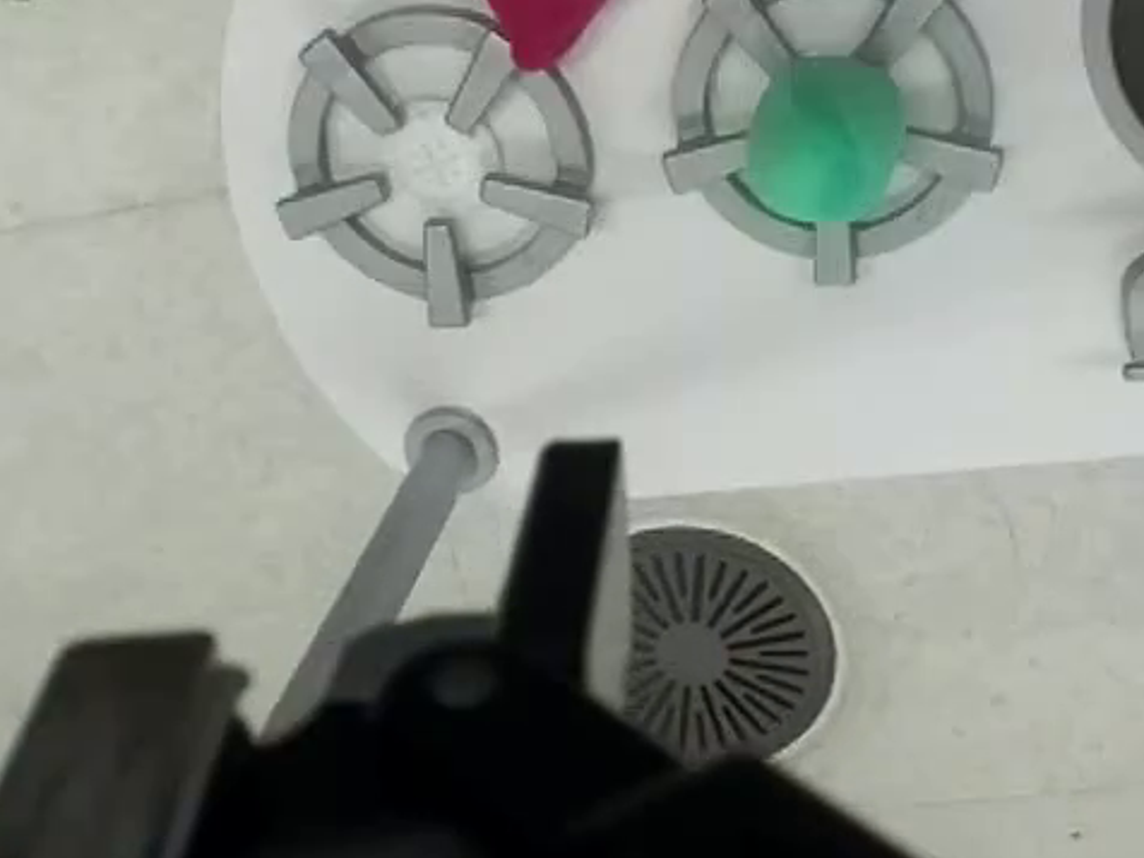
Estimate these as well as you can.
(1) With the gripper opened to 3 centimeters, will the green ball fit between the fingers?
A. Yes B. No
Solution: B
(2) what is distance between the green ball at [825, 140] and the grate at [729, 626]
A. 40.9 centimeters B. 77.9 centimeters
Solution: B
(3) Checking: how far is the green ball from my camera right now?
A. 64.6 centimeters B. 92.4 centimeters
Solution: A
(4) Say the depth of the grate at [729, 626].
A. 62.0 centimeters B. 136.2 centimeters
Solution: B
